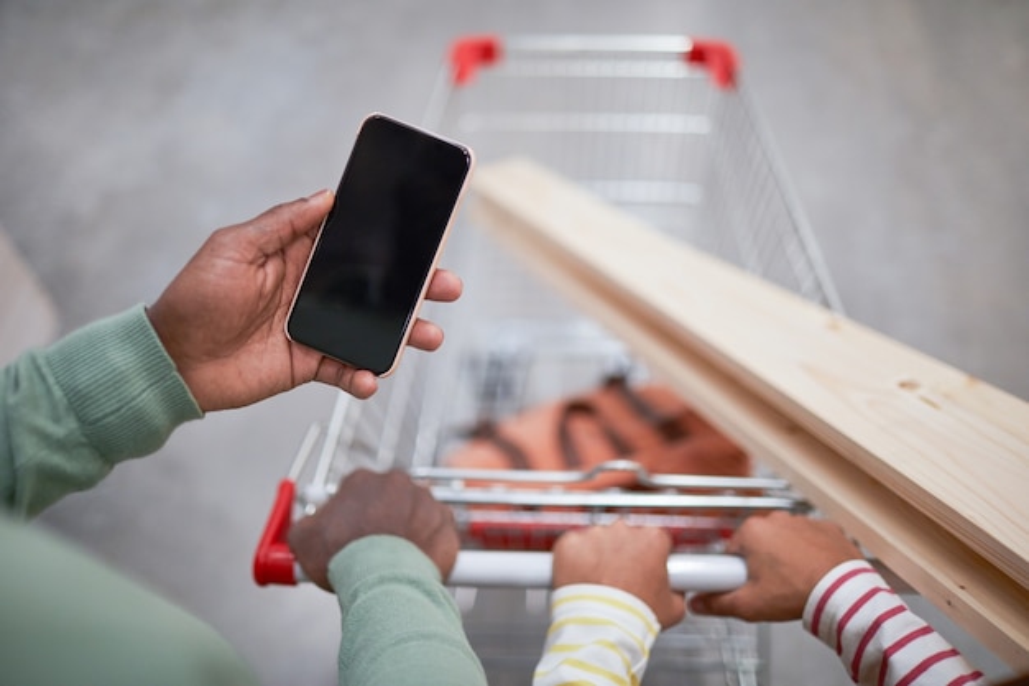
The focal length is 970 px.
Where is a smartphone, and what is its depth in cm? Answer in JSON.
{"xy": [378, 245], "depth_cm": 65.7}
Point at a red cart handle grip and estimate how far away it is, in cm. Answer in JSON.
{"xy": [276, 543], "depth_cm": 71.9}
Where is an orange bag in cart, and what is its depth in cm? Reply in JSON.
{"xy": [607, 436], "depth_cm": 102.5}
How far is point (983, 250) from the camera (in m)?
0.889
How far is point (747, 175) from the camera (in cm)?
118.7
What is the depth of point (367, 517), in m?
0.701
